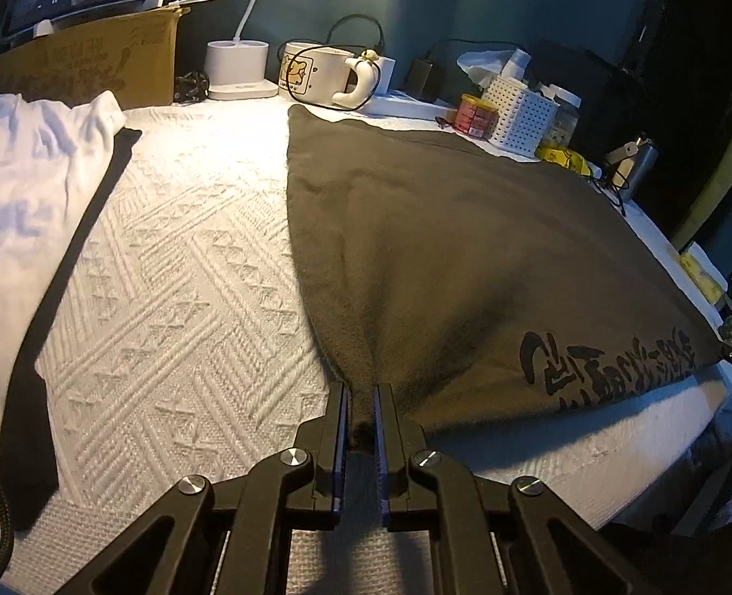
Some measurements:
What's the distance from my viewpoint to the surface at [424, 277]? Roughly 7.2 in.
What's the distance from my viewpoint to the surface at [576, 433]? Roughly 5.8 in.
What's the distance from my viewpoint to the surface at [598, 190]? Roughly 20.4 in.
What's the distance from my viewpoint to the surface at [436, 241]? Roughly 8.2 in.
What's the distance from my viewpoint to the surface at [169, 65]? Roughly 10.1 in.
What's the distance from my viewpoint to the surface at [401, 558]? Roughly 3.7 in.
